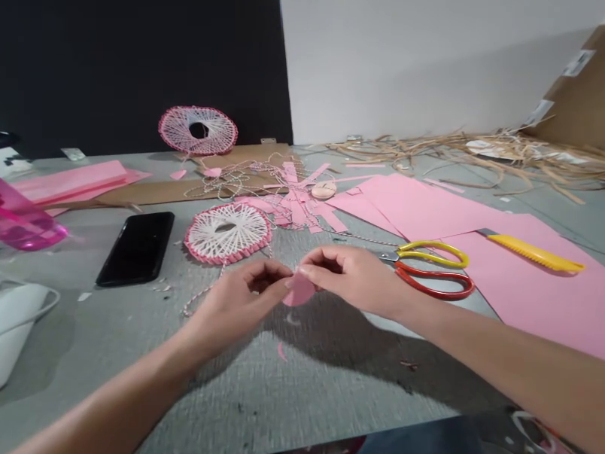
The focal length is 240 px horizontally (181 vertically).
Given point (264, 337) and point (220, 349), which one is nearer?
point (220, 349)

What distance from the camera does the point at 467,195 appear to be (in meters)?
0.512

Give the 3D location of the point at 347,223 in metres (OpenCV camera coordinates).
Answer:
(0.086, -0.010, 0.447)

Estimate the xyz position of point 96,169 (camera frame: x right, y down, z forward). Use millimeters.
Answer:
(-572, -215, 682)

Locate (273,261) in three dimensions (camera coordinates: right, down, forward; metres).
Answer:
(-0.032, 0.050, 0.272)

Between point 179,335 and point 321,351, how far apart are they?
0.494ft

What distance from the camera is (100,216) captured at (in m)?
0.505

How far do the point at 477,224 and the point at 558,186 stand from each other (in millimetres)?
325

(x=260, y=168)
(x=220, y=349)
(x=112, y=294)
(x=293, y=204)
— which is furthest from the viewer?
(x=260, y=168)

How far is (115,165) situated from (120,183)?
6.31 inches

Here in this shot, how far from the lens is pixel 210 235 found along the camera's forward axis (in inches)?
16.19

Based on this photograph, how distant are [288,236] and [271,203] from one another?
123mm

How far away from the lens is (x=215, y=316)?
216 millimetres

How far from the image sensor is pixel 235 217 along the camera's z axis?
444 millimetres

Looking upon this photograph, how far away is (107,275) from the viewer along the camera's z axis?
369 millimetres

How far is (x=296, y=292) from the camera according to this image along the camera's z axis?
0.873 feet

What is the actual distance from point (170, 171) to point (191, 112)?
0.222 m

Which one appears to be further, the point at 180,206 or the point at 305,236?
the point at 180,206

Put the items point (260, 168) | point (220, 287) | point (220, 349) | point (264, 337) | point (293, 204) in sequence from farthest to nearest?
point (260, 168) > point (293, 204) > point (264, 337) > point (220, 287) > point (220, 349)

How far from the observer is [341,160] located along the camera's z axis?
674mm

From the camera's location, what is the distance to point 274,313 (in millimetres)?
315

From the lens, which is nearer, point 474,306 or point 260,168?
point 474,306

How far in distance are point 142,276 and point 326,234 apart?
0.952 feet
